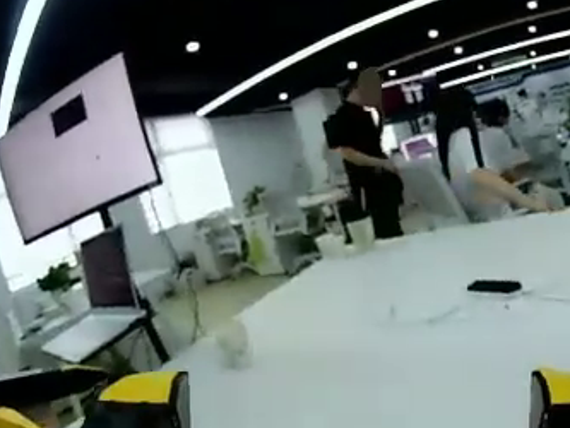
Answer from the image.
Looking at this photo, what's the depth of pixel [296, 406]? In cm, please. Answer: Somewhere near 49.6 centimetres.
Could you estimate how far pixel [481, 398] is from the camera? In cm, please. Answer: Its depth is about 35.6 centimetres.
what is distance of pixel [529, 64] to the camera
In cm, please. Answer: 418.1 centimetres.
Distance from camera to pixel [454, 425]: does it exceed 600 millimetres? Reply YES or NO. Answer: NO
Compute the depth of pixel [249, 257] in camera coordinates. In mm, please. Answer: The camera is 4515 millimetres from pixel [249, 257].
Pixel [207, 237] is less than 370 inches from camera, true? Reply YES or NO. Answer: YES
